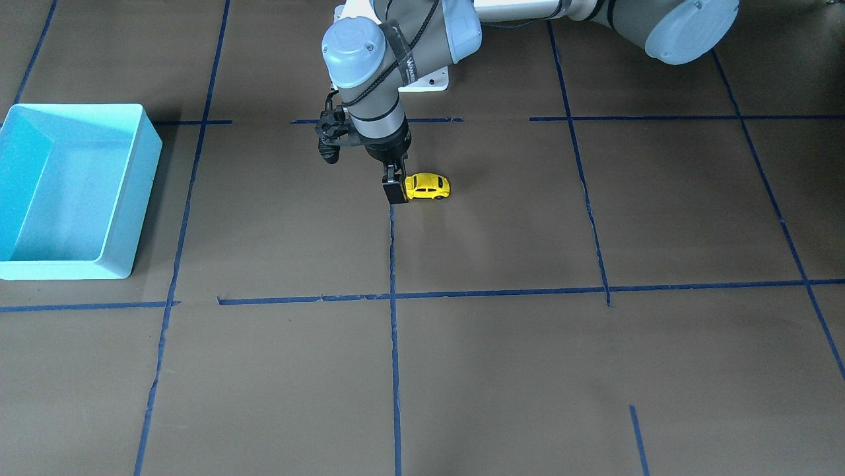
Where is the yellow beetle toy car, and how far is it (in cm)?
(417, 185), 89.4 cm
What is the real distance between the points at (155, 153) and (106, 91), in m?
0.24
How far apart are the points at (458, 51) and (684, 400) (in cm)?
68.2
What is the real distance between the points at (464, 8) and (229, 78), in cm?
67.9
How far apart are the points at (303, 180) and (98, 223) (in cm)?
38.4
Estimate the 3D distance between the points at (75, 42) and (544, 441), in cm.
130.2
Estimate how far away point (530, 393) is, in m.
0.78
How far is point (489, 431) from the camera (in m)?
0.75
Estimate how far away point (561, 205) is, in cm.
92.5
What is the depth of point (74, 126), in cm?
90.8
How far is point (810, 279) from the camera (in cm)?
88.5
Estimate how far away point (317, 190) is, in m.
0.92
